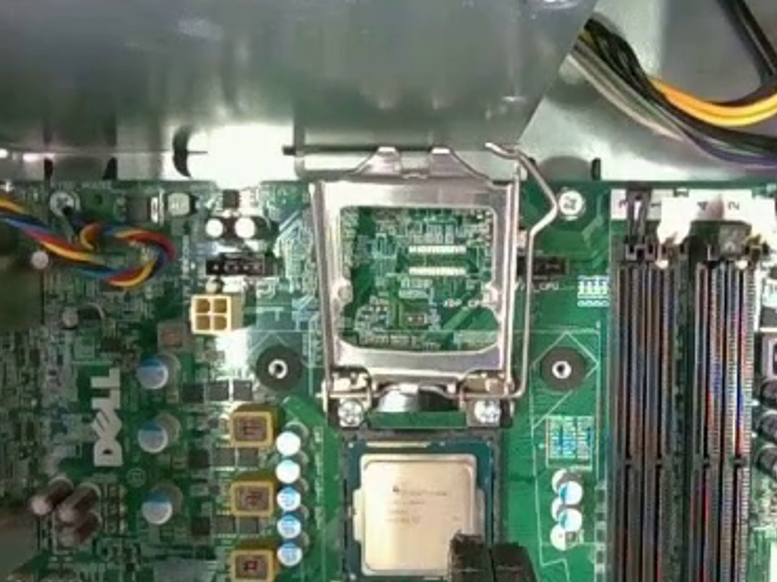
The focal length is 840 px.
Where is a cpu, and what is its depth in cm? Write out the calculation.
Position in the image: (416, 517)
Endpoints: (355, 515), (479, 515)
Size in the image = 479 - 355 = 124 px
Real size ≈ 3.3 cm
Depth = focal length * real size / size in the image = 840 * 3.3 / 124 = 22.4 cm
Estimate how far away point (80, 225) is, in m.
0.21
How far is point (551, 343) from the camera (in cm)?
22.3
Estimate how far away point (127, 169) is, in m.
0.23
